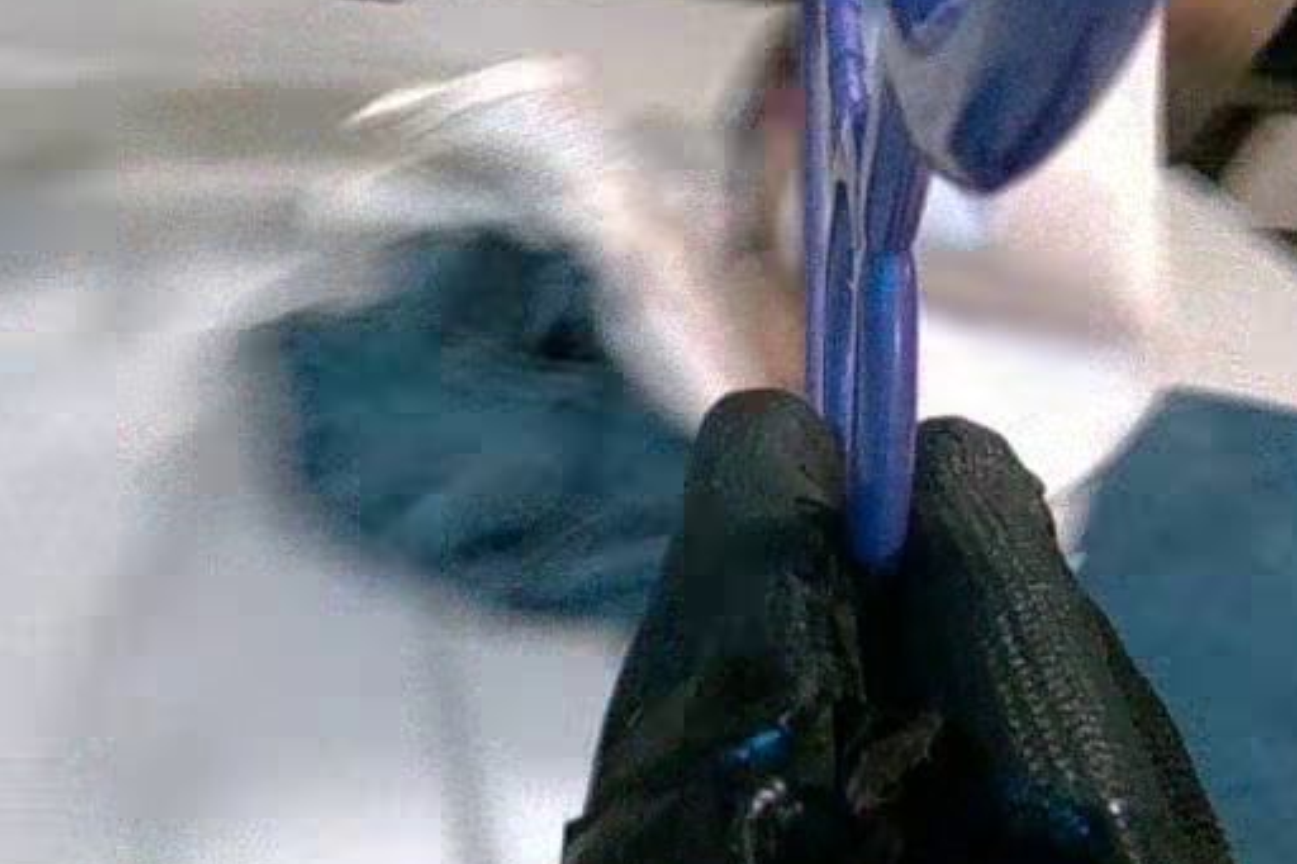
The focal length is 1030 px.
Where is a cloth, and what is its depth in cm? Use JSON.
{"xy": [469, 429], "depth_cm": 22.1}
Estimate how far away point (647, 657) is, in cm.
6.3
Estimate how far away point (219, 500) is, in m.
0.24
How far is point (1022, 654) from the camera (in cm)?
6.2
